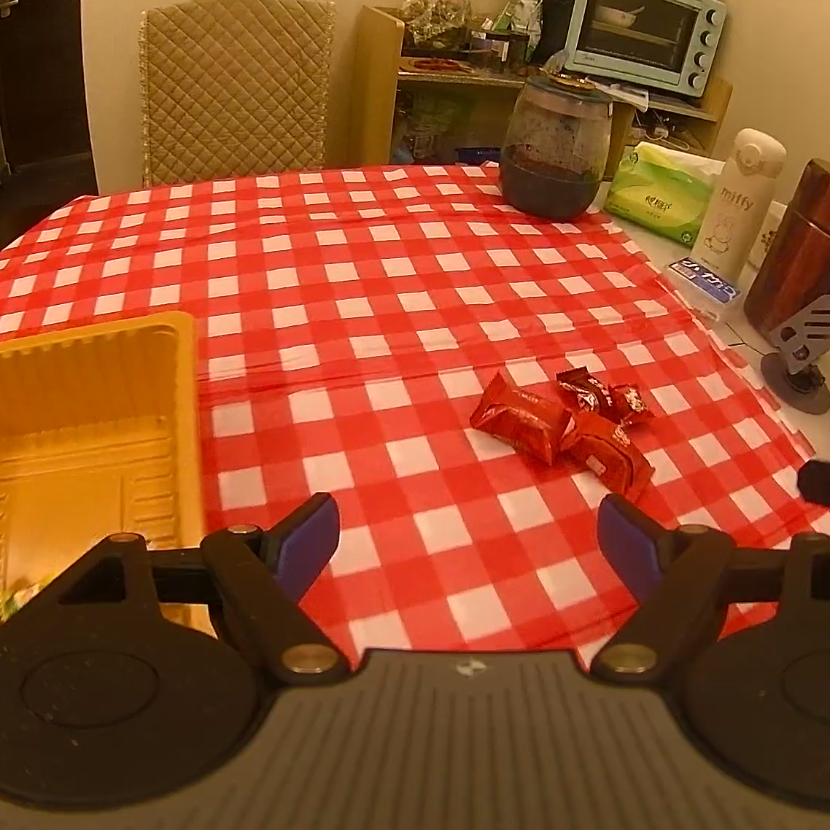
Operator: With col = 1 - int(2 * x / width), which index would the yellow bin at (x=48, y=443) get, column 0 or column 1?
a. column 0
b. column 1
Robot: b. column 1
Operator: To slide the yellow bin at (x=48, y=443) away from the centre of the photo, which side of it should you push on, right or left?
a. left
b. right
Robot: b. right
